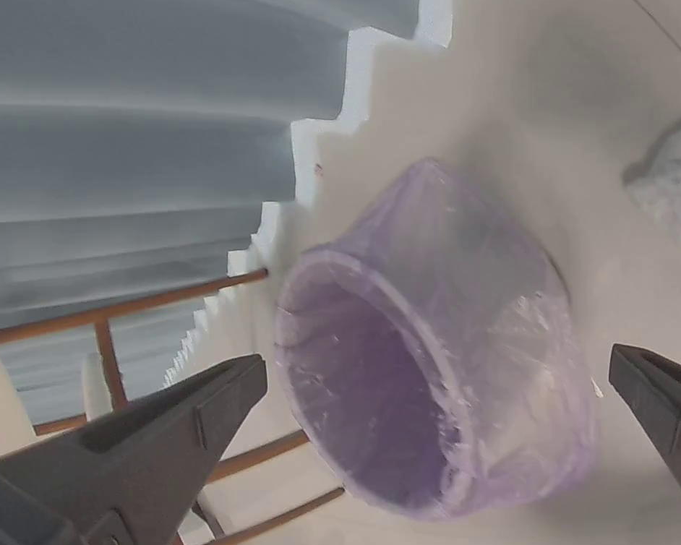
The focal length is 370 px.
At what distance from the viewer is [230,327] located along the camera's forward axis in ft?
4.024

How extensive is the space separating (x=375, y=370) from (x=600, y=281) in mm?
251

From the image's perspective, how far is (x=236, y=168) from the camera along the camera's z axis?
635 millimetres

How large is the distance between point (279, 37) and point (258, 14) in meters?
0.043

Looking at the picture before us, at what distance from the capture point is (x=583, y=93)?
0.297 meters

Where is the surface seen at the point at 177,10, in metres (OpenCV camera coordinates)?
(-0.208, -0.283, 0.366)

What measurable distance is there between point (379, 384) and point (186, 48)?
1.398 ft

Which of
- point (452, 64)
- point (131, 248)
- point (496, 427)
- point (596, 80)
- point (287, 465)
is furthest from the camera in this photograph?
point (287, 465)

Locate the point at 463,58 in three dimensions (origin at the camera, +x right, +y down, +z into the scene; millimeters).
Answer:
(143, -262, 395)

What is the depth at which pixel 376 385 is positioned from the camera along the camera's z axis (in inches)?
14.93

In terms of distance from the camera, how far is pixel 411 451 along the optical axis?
12.60 inches

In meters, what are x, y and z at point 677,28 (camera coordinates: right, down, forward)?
(0.303, -0.214, 0.202)

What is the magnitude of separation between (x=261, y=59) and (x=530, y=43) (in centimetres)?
34.1

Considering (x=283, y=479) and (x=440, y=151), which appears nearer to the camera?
(x=440, y=151)

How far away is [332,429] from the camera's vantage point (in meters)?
0.361

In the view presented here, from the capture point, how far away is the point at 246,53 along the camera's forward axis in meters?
0.433

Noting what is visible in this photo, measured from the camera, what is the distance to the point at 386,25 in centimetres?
38.5

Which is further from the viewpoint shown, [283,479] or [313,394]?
[283,479]

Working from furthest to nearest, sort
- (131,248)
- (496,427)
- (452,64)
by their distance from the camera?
(131,248) → (452,64) → (496,427)

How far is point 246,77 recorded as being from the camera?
45.0cm

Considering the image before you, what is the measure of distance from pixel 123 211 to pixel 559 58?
630 mm

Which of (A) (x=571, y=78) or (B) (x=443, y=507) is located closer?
(B) (x=443, y=507)

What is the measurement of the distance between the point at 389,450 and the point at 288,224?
571 mm
